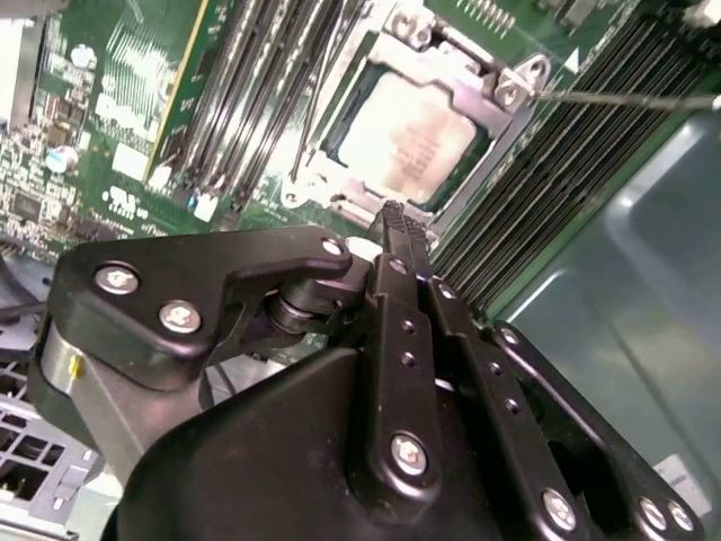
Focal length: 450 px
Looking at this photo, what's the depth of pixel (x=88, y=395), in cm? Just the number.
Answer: 6.9
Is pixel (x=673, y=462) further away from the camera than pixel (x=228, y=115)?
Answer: No.
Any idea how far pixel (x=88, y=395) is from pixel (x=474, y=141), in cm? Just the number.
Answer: 15.5
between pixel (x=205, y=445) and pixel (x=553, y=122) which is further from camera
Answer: pixel (x=553, y=122)
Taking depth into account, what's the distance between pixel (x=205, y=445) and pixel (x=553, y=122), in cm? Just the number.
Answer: 17.2
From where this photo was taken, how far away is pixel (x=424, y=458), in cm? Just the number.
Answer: 6.3
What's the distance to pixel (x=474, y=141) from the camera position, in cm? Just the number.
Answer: 17.6
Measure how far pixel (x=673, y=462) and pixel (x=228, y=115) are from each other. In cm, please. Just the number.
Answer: 18.7
